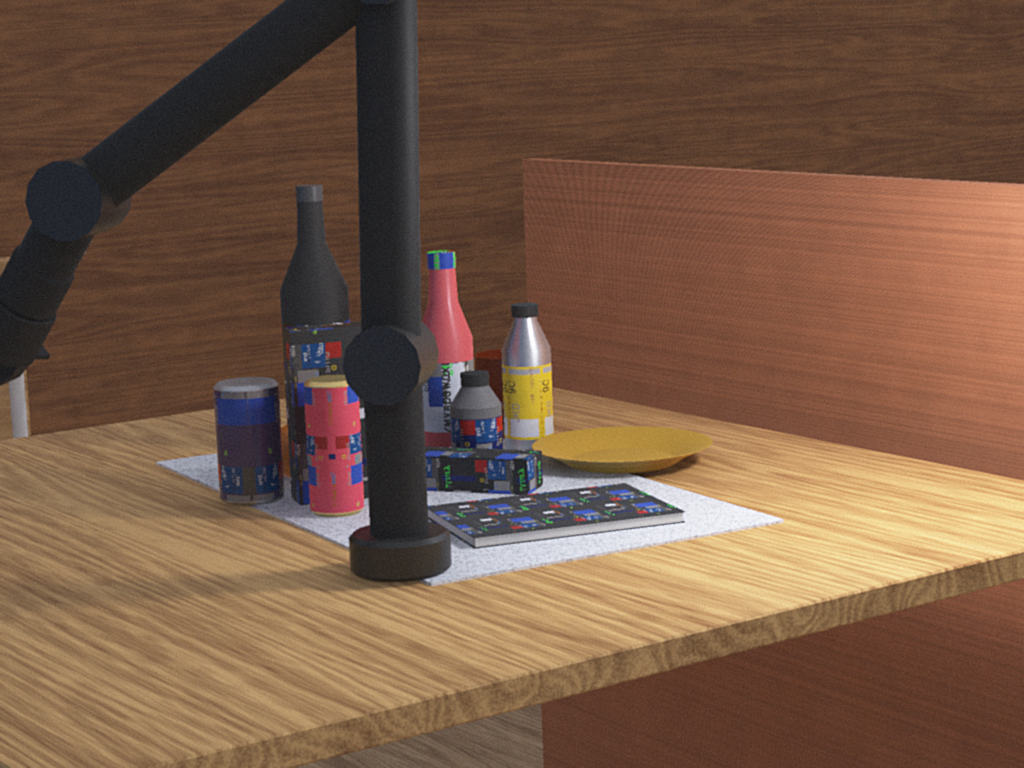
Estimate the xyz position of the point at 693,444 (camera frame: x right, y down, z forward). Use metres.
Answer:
(0.196, 0.065, 2.321)

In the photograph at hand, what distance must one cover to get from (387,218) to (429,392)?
1.682 ft

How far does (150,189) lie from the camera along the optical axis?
4.781m

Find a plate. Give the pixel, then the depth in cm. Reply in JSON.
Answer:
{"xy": [622, 448], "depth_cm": 236.4}

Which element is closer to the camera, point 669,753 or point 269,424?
point 269,424

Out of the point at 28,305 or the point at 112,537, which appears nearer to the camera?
the point at 28,305

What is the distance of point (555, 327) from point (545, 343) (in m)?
0.606

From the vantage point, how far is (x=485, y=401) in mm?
2231

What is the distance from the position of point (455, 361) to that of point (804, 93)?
3.750m

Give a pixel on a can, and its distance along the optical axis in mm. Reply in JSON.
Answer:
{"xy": [333, 447], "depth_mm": 2084}

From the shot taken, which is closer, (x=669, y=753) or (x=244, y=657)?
(x=244, y=657)

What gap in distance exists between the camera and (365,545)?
1849 mm

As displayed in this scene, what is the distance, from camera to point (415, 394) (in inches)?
72.63

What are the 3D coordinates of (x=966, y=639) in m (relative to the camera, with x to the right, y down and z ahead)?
(0.510, 0.287, 2.408)

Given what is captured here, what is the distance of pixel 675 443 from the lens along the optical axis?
234.7 cm

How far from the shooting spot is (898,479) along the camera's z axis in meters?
2.191

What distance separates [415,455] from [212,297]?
10.229 ft

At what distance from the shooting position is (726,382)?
269.2 cm

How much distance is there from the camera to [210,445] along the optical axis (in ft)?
8.212
